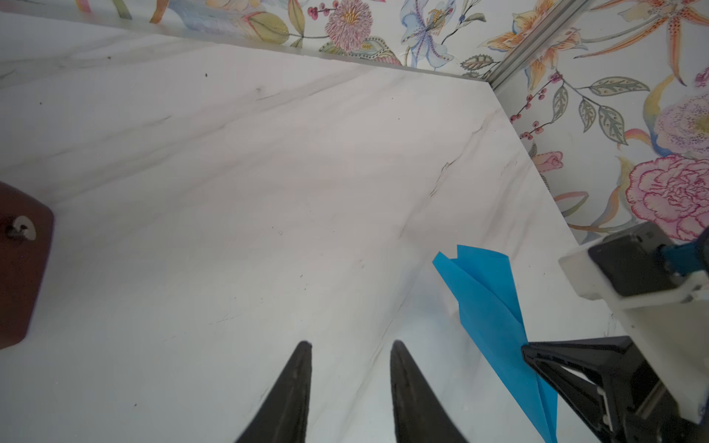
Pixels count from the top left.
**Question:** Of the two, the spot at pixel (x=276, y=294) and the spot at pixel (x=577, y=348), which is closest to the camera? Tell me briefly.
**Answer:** Going with the spot at pixel (x=577, y=348).

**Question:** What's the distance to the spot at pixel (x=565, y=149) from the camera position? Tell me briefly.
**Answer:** It's about 23.3 inches away.

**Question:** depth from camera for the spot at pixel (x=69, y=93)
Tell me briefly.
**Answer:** Depth: 10.0 inches.

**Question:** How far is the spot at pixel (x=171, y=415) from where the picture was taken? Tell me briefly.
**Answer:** The spot at pixel (x=171, y=415) sits about 7.8 inches away.

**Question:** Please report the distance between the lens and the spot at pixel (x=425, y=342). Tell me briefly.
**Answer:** It's roughly 12.1 inches from the lens.

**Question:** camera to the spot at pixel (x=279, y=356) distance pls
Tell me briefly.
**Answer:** Roughly 9.5 inches from the viewpoint.

